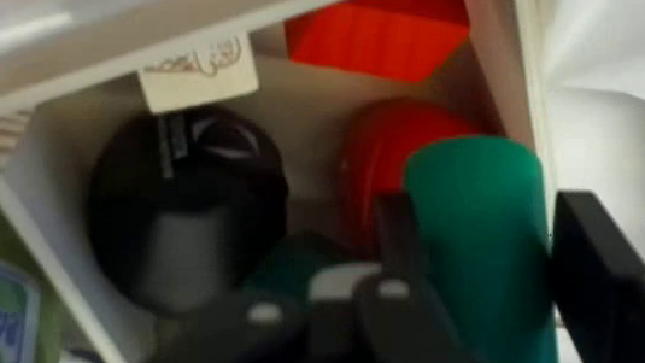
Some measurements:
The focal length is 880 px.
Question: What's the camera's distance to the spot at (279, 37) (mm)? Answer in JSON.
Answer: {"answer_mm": 229}

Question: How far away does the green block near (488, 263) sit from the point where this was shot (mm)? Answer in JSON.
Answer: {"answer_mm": 159}

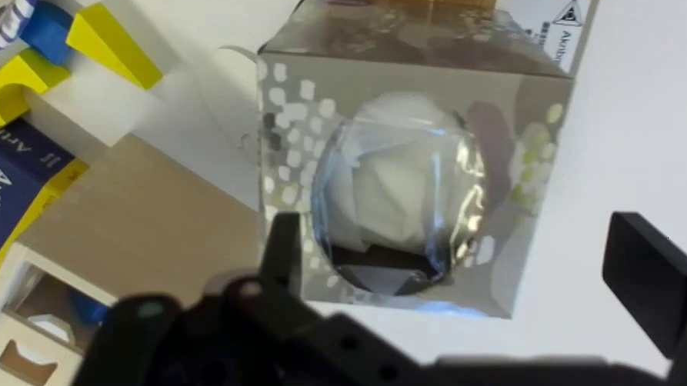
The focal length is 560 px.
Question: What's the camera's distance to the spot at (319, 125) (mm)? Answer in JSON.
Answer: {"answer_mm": 176}

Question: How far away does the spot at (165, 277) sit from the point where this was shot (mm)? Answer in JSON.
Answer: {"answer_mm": 336}

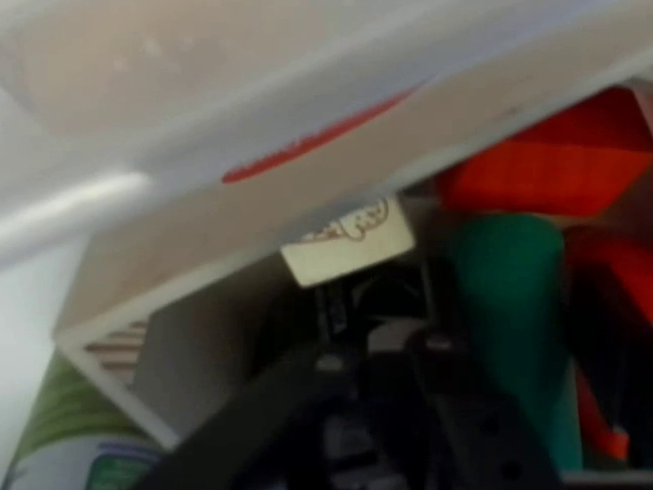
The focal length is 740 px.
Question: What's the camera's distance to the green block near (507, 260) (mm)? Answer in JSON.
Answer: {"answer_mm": 152}

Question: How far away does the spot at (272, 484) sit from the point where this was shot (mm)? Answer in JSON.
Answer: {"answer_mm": 100}

